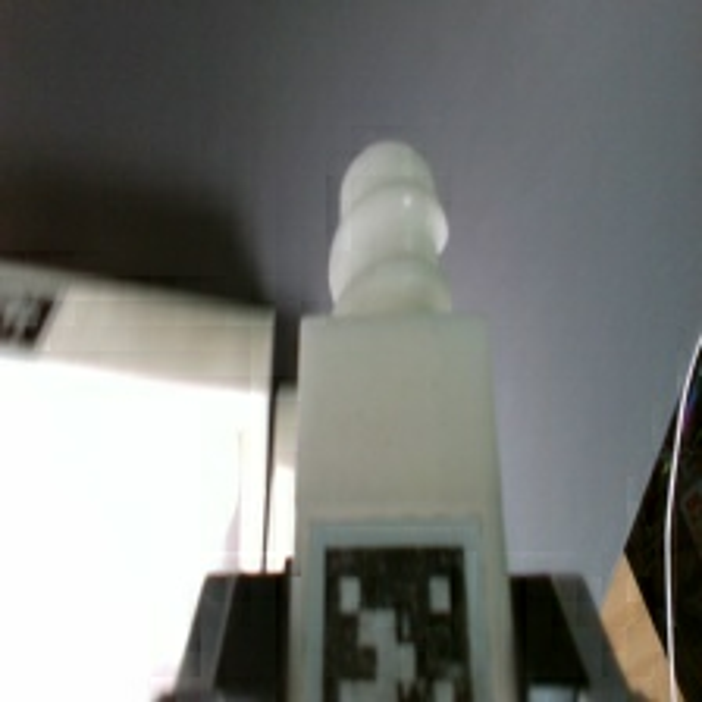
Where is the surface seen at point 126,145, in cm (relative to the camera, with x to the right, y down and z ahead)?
(-7.6, -3.7, 16.4)

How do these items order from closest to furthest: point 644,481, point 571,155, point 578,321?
point 571,155 → point 578,321 → point 644,481

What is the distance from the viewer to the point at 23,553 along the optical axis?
0.693 ft

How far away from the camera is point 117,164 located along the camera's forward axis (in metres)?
0.166

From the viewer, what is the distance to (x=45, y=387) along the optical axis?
167mm

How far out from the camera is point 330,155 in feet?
0.568

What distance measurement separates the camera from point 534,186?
0.185 m

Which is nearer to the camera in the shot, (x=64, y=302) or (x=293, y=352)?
(x=64, y=302)

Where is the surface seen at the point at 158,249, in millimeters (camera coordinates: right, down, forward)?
(-72, -20, 180)

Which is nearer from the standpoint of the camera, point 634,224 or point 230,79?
point 230,79

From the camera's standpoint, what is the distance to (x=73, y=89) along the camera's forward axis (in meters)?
0.156

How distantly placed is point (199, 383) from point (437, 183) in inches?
3.73

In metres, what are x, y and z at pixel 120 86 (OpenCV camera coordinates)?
(-0.074, -0.046, 0.157)

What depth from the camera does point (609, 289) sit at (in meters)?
0.202

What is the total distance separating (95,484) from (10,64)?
0.318ft

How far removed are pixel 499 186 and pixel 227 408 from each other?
0.110 metres

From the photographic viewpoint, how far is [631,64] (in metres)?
0.174

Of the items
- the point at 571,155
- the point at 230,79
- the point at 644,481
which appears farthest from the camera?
the point at 644,481

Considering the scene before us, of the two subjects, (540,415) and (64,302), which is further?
(540,415)

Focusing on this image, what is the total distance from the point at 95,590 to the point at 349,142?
16.1cm

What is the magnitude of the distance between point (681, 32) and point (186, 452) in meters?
0.205

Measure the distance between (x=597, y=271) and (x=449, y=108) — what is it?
0.075 metres

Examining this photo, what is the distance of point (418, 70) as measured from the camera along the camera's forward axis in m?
0.166
